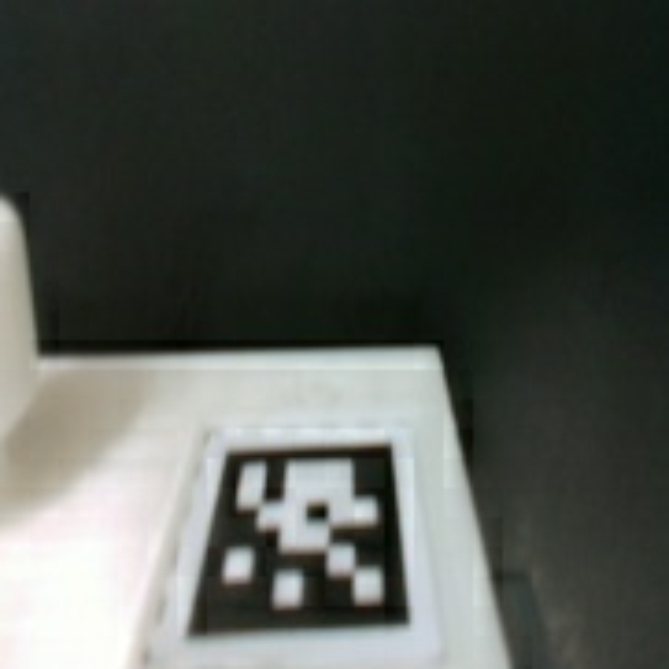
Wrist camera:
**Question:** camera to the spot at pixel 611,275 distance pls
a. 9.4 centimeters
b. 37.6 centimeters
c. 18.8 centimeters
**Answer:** a

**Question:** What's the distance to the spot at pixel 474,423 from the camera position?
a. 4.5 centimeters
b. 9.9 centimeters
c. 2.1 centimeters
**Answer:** b

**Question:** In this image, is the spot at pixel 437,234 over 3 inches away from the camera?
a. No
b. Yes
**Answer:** b

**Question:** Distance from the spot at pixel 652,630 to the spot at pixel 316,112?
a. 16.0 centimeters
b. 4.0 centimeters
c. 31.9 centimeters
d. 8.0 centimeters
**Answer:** d

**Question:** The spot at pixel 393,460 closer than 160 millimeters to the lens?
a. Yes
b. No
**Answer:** a

